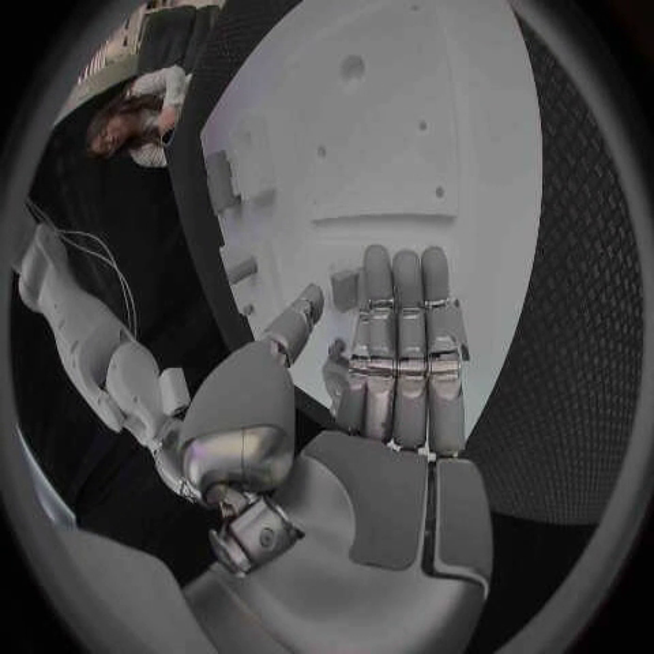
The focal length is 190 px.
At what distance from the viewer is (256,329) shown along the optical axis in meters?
0.312

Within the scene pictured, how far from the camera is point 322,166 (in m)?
0.118

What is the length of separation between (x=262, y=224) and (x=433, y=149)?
0.179 m

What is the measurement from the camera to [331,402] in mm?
273

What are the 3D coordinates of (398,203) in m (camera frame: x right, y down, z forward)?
(0.040, -0.059, 0.099)

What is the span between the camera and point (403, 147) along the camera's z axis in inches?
3.23

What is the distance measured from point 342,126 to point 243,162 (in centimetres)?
11.6

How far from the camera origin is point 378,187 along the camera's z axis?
0.102 meters

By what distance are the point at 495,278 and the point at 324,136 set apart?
134 millimetres

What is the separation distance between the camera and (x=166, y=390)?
17.5 cm

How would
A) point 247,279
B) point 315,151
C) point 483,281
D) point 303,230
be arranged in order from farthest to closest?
point 247,279
point 303,230
point 315,151
point 483,281

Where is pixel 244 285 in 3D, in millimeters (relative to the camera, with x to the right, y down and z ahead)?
(-130, -50, 261)

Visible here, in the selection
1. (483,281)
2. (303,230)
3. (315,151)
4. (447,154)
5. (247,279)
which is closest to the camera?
(447,154)

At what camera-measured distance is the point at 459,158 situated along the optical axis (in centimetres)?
7.0

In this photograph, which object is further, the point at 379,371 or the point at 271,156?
the point at 271,156

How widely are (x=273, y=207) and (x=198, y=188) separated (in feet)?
0.800

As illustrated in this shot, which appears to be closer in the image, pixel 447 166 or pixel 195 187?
pixel 447 166

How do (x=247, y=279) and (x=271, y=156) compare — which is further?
(x=247, y=279)

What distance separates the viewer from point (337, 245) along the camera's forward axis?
0.144 metres

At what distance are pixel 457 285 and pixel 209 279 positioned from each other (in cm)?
51.5

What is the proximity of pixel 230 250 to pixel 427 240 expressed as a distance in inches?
10.51

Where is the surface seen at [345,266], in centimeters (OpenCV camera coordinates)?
(1.2, -3.9, 14.8)

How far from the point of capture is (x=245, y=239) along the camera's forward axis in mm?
226
